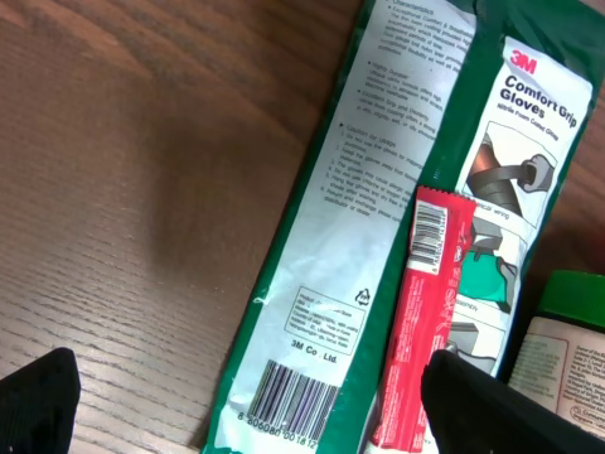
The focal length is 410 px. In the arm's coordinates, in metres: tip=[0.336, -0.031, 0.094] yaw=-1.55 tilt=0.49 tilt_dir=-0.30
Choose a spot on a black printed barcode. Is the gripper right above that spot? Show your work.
Black printed barcode: at (293, 401)
Going straight down, the gripper lands at: (210, 298)
Offset right in the image ≈ 0.038 m
Offset up in the image ≈ -0.047 m
Image right, in the arm's axes = (cos(yaw), sin(yaw)) = (cos(-1.55), sin(-1.55)) = (0.021, -1.000)
Image up, in the arm's axes = (-sin(yaw), cos(yaw)) = (1.000, 0.021)
Move = offset right × image right + offset up × image up = 0.038 × (0.021, -1.000) + (-0.047) × (1.000, 0.021) = (-0.046, -0.039) m
New position = tip + move = (0.336, -0.031) + (-0.046, -0.039) = (0.290, -0.070) m
Length of the move = √((-0.046)² + (-0.039)²) = 0.060 m
Lined up (within 0.02 m)? 0.060 ≥ 0.02, so no
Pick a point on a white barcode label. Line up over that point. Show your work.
White barcode label: at (430, 215)
Going straight down, the gripper lands at: (210, 298)
Offset right in the image ≈ 0.103 m
Offset up in the image ≈ 0.041 m
Image right, in the arm's axes = (cos(yaw), sin(yaw)) = (cos(-1.55), sin(-1.55)) = (0.021, -1.000)
Image up, in the arm's axes = (-sin(yaw), cos(yaw)) = (1.000, 0.021)
Move = offset right × image right + offset up × image up = 0.103 × (0.021, -1.000) + 0.041 × (1.000, 0.021) = (0.043, -0.102) m
New position = tip + move = (0.336, -0.031) + (0.043, -0.102) = (0.379, -0.133) m
Length of the move = √(0.043² + (-0.102)²) = 0.111 m
Lined up before the move (within 0.02 m)? 0.111 ≥ 0.02, so no
